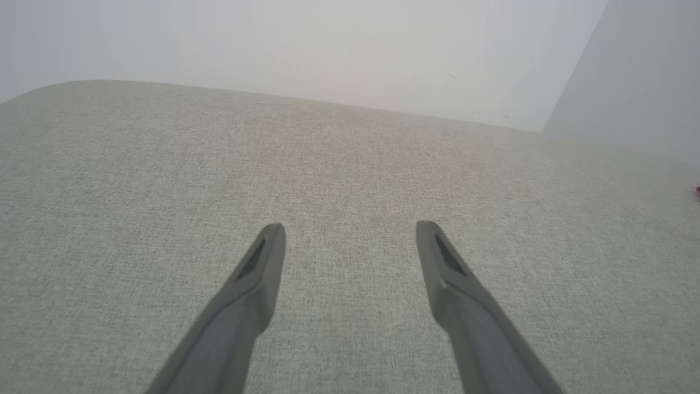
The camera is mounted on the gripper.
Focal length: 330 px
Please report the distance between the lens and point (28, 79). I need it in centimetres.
60.0 centimetres
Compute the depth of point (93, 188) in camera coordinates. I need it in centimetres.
25.9 centimetres
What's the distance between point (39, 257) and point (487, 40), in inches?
28.3 inches
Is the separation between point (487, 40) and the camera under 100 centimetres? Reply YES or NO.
YES
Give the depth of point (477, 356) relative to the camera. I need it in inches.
2.5 inches
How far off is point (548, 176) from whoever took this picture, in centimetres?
35.8 centimetres
